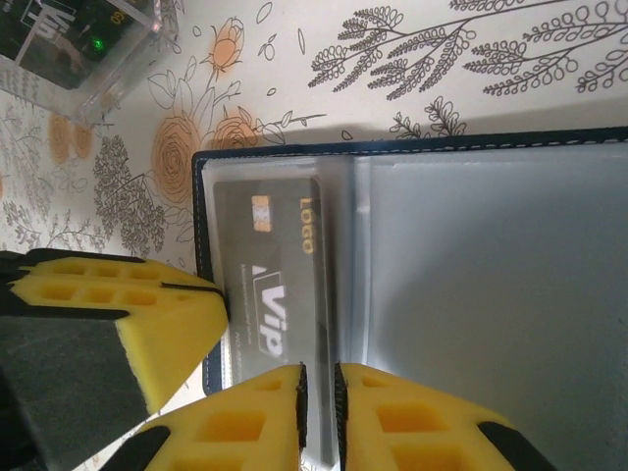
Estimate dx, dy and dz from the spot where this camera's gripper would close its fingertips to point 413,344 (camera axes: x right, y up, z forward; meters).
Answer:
(0.025, 0.006, 0.010)

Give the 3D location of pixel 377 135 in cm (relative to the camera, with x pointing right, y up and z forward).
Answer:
(1.7, 2.8, 10.7)

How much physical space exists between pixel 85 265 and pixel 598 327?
0.505 ft

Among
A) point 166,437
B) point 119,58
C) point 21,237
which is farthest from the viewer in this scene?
point 21,237

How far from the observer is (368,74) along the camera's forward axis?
107mm

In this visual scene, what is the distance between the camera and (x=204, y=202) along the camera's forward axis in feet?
0.481

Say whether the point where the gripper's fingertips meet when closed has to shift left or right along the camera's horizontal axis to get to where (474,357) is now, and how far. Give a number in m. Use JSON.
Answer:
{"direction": "right", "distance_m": 0.037}

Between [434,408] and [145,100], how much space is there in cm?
18.3

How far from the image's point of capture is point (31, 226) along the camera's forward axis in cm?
31.4

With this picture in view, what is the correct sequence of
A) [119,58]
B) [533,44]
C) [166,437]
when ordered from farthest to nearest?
[119,58] → [533,44] → [166,437]

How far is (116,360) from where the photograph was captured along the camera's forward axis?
4.36 inches

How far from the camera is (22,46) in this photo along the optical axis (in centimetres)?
18.4

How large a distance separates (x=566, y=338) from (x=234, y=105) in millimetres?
127

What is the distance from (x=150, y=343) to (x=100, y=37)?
15.0 cm

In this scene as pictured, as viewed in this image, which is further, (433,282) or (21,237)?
(21,237)

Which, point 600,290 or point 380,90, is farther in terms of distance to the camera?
point 380,90

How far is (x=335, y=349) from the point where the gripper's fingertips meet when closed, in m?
0.019

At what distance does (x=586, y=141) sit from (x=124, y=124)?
203mm

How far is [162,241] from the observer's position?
7.28 inches

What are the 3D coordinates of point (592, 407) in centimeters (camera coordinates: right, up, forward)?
(5.7, -3.6, 7.8)

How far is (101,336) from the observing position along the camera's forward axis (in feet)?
0.351

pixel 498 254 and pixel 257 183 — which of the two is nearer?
pixel 498 254

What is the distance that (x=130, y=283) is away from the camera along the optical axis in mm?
130

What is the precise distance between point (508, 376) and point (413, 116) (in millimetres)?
68

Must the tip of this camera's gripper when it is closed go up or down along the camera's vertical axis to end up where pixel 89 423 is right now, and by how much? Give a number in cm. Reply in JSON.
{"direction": "down", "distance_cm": 2.1}

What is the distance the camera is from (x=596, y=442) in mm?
79

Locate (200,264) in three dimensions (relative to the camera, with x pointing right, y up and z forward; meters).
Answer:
(-0.047, -0.012, 0.154)
